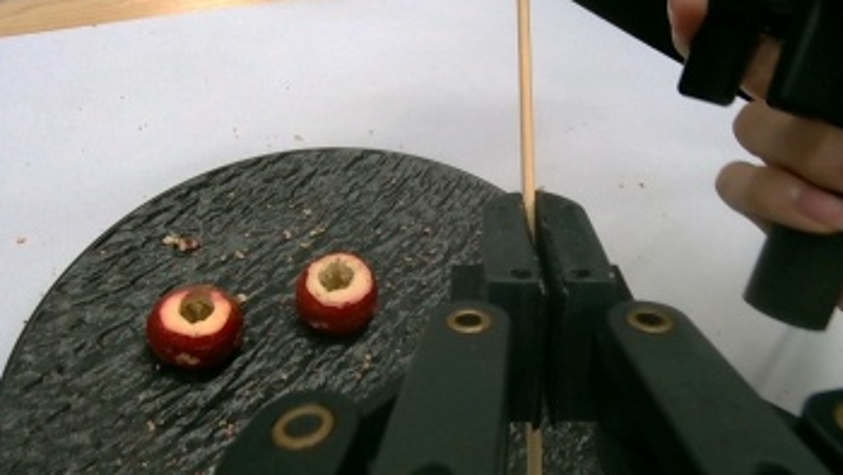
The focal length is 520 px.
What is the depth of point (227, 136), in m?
0.29
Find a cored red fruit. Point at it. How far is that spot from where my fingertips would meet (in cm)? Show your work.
Where the fingertips would meet: pixel (519, 242), depth ≈ 11.4 cm
Cored red fruit: pixel (196, 319), depth ≈ 17.6 cm
Ahead = object depth - fingertip depth = 17.6 - 11.4 = 6.2 cm
Right of the fingertips ≈ -10.4 cm
Down from the fingertips ≈ 3.0 cm
Total distance = √(ahead² + right² + down²) = √(6.2² + (-10.4)² + 3.0²) = 12.5 cm
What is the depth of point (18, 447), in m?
0.14
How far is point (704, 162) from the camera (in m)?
0.36
